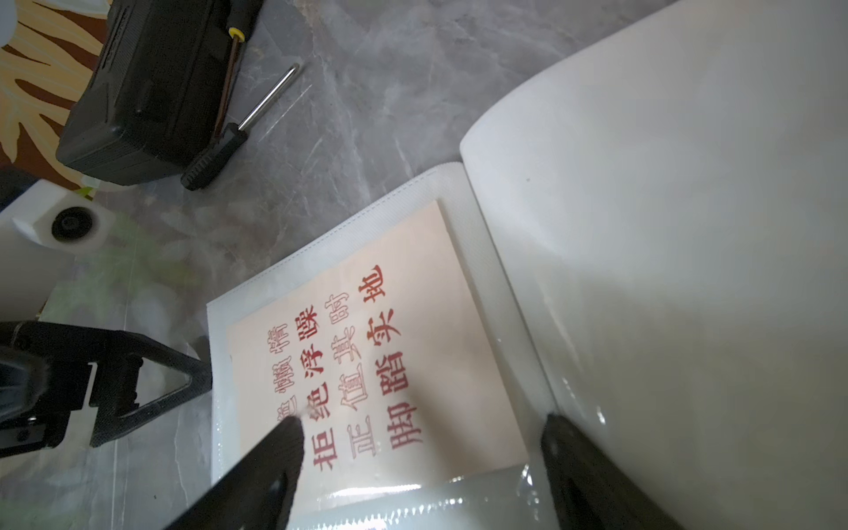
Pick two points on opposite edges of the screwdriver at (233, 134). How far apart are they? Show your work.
Physical size ≈ 11.0 cm
Edges: (186, 188), (297, 63)
Size in the image = sqrt((297 - 186)^2 + (188 - 63)^2) = 167 px
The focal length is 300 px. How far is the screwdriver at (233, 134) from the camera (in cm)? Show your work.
Distance = focal length * physical size / size in the image = 300 * 11.0 / 167 = 19.8 cm
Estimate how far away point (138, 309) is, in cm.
22.4
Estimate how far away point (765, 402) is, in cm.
6.2
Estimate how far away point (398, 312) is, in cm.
10.9
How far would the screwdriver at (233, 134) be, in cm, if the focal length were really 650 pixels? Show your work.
Distance = focal length * physical size / size in the image = 650 * 11.0 / 167 = 42.8 cm
